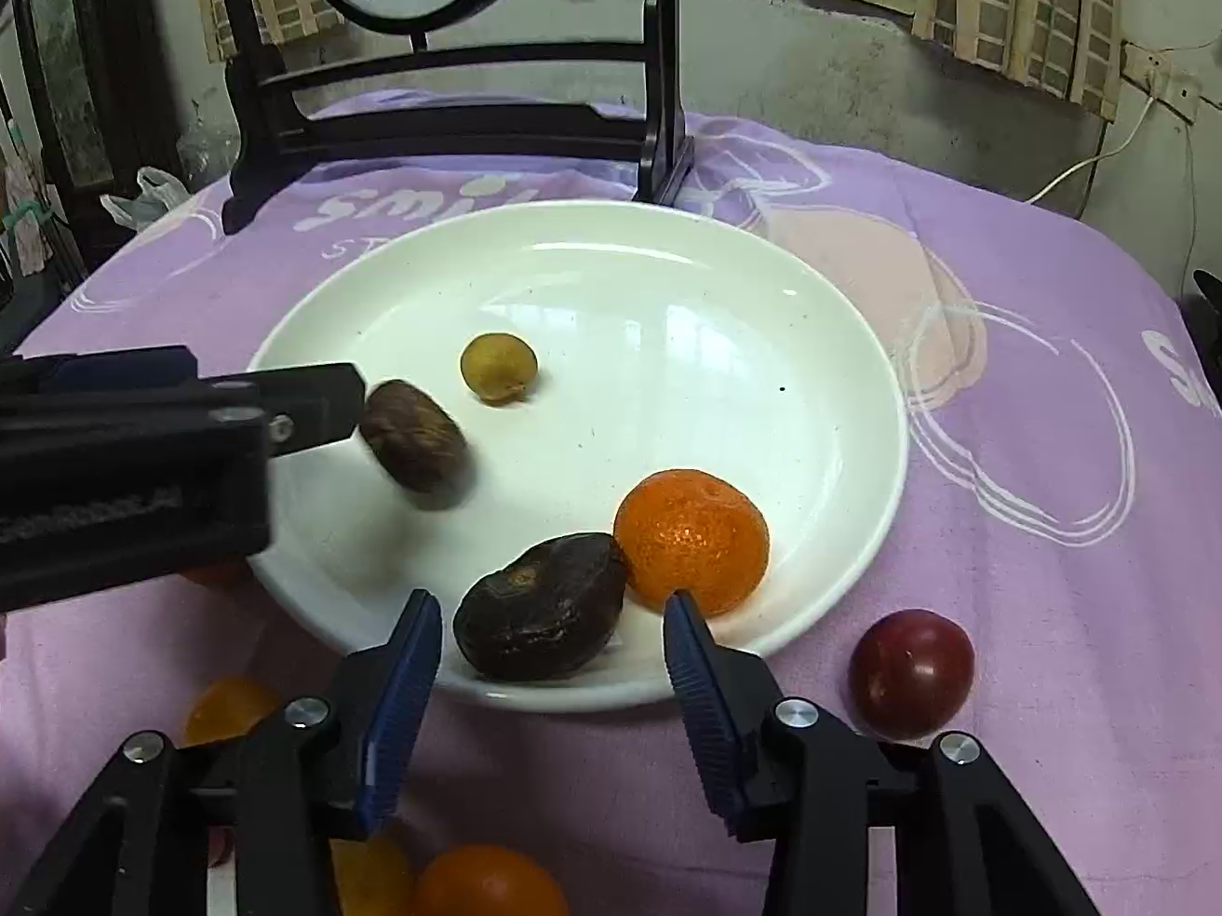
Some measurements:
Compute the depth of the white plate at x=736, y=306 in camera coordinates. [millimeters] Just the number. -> 250
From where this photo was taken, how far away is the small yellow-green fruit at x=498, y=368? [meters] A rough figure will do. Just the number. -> 0.21
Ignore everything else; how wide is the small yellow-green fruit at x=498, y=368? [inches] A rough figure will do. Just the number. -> 1
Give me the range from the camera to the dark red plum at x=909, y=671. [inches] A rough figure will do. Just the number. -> 5
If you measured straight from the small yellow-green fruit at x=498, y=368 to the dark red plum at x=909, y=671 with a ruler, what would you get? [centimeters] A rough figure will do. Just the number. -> 17
